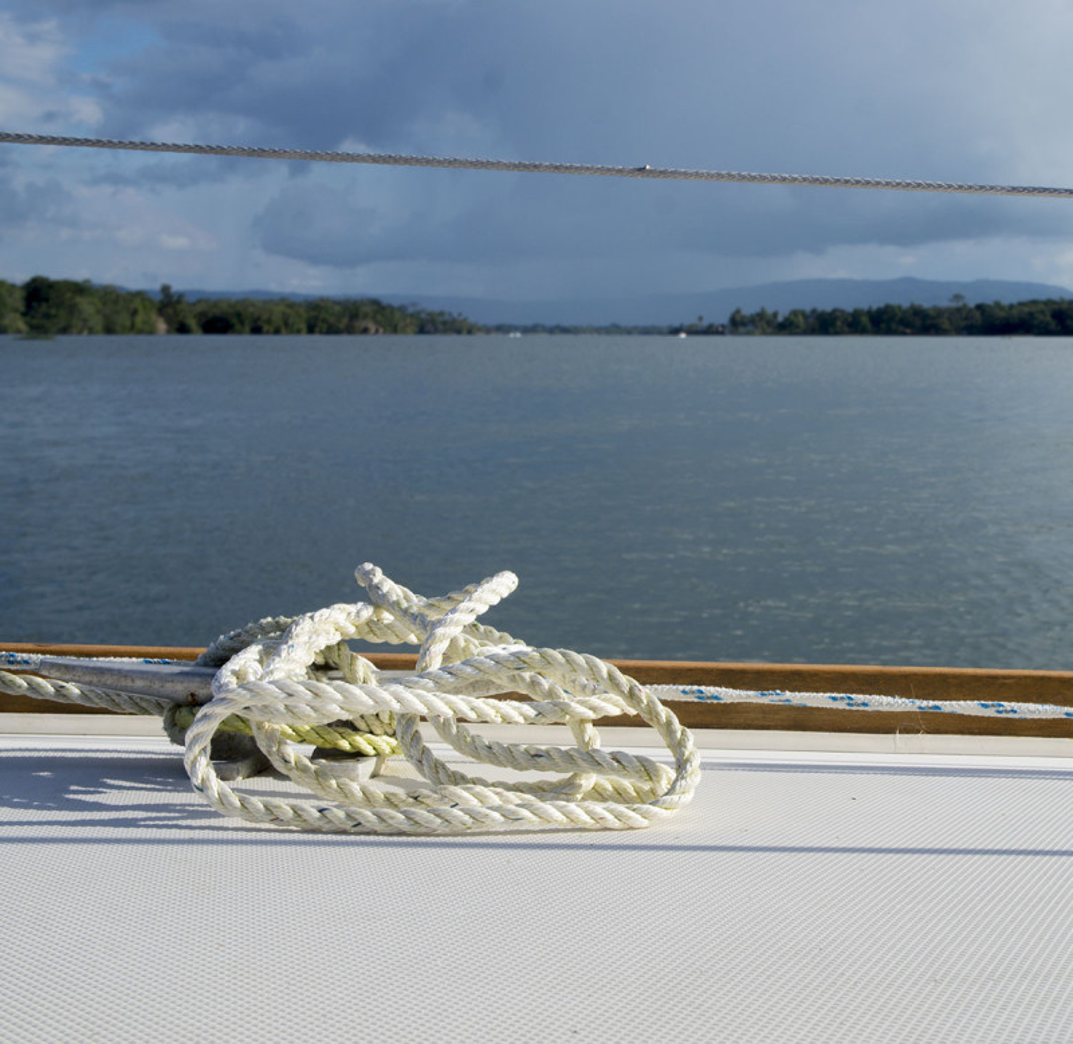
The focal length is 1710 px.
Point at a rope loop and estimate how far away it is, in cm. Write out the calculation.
Pixel: (436, 693)
Edges: (171, 713), (694, 753)
Size in pixels = √((694 − 171)² + (753 − 713)²) = 525 px
Physical size ≈ 30.0 cm
Distance from the camera = focal length × physical size / size in pixels = 1710 × 30.0 / 525 = 97.7 cm
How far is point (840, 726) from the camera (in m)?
1.18
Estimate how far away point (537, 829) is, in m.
0.95
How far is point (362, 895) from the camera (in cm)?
85.9
